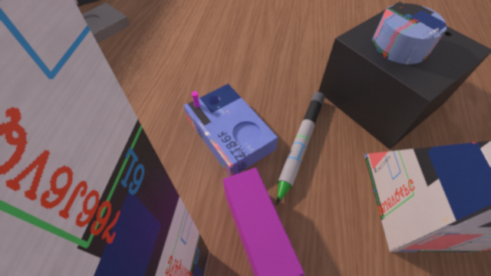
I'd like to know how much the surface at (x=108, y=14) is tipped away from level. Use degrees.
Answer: 0°
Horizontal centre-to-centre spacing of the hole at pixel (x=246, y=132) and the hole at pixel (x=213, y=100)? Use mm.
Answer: 51mm
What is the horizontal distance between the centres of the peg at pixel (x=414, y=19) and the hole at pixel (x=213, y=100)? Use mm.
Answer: 170mm
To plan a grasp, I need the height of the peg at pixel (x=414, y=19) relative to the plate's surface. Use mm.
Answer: 25mm
